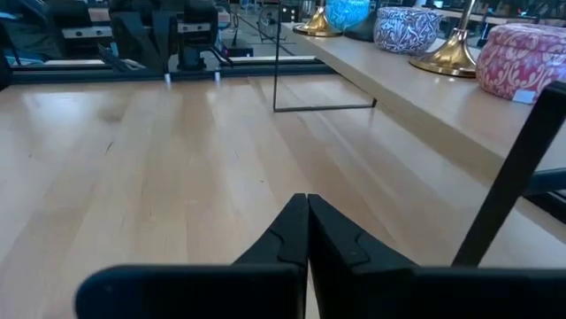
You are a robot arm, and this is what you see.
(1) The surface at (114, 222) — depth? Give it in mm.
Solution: About 272 millimeters.
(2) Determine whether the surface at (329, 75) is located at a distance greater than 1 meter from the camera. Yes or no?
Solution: No.
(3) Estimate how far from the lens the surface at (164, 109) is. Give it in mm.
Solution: About 497 millimeters from the camera.
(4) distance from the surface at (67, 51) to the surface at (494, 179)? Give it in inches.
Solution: They're about 15.7 inches apart.
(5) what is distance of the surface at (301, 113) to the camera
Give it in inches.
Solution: About 20.1 inches.
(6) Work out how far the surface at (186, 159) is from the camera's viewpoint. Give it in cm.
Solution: Close to 37.2 centimeters.
